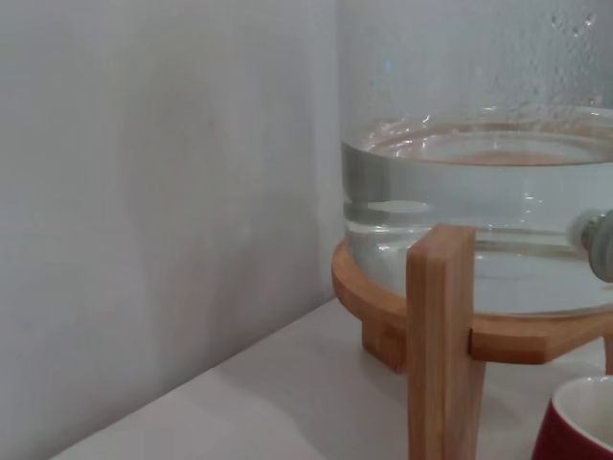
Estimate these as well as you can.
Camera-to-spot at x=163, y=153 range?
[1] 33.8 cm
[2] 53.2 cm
1
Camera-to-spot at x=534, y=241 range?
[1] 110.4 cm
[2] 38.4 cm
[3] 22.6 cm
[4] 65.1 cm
3
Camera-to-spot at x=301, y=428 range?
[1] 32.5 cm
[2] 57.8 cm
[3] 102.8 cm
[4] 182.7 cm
1
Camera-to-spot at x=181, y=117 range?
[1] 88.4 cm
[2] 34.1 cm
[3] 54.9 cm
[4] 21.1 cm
2
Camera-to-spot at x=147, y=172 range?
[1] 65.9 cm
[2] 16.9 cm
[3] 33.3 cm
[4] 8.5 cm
3
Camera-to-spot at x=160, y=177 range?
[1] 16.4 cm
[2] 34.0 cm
2
